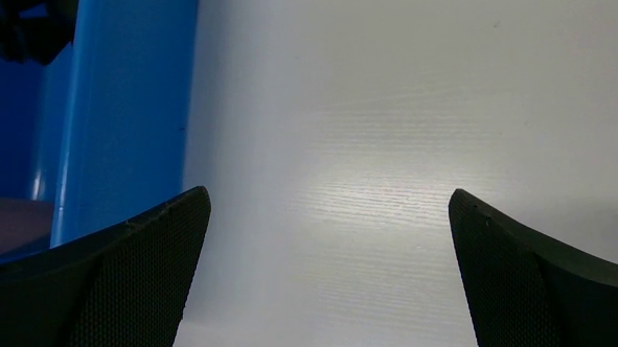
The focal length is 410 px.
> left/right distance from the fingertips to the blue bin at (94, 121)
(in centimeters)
left: 21.0
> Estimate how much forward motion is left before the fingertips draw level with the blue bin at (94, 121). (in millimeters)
158
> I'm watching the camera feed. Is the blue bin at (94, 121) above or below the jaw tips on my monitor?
above
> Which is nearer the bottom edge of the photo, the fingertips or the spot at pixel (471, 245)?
the spot at pixel (471, 245)
